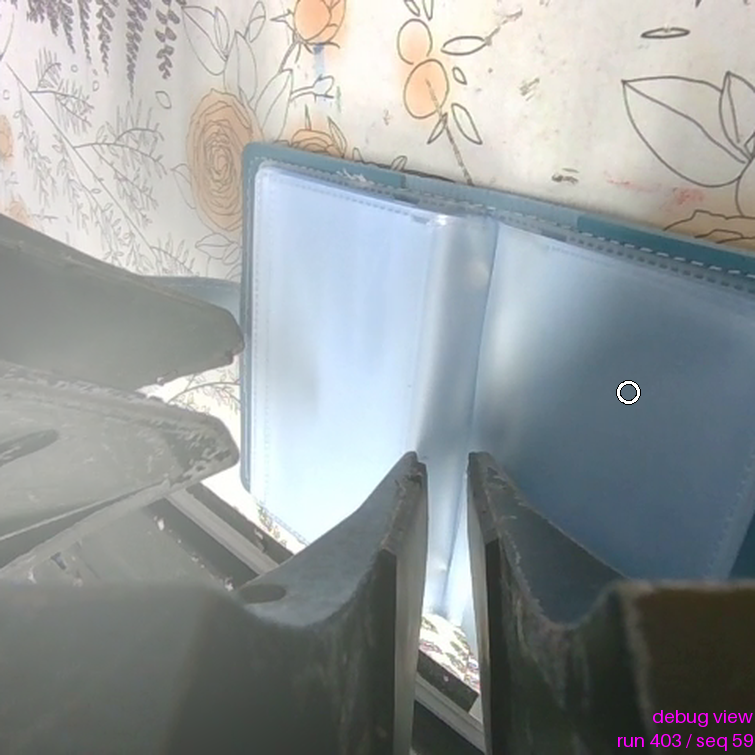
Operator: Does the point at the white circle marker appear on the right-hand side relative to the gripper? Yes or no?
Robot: Yes.
